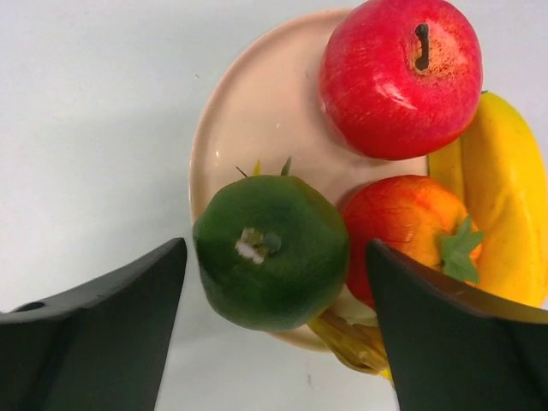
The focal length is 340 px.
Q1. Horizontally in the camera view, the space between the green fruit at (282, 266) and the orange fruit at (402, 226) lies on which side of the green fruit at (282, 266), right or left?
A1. Right.

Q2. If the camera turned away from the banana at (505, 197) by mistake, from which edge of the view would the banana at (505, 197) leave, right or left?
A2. Right.

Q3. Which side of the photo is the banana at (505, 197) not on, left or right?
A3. Left.

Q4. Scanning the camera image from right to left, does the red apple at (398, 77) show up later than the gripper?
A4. No.

